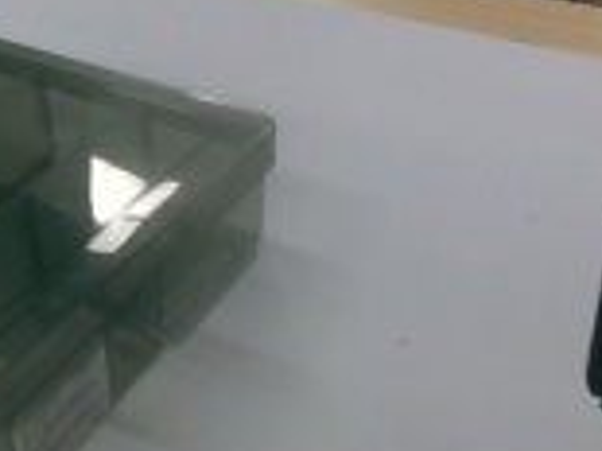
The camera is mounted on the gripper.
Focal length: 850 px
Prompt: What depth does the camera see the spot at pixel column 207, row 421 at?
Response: approximately 0.232 m

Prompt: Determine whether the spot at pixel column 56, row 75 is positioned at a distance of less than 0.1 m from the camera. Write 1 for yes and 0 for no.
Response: 0

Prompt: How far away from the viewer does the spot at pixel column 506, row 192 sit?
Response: approximately 0.321 m

